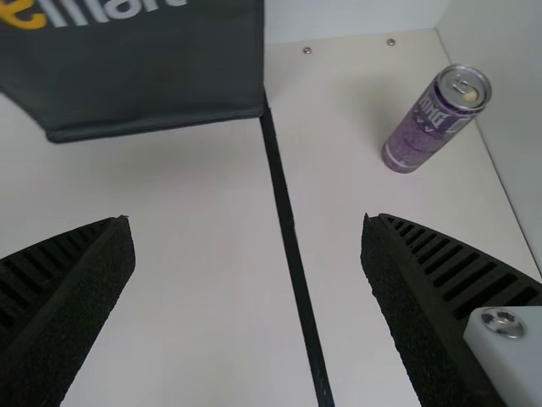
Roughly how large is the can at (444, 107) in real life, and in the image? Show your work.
Real size ~ 15.4 cm
Edges: (387, 165), (480, 72)
Apparent size = sqrt((480 - 387)**2 + (165 - 72)**2) = 132 px
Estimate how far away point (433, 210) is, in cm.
44.3
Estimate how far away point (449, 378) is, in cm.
6.1
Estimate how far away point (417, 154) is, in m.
0.408
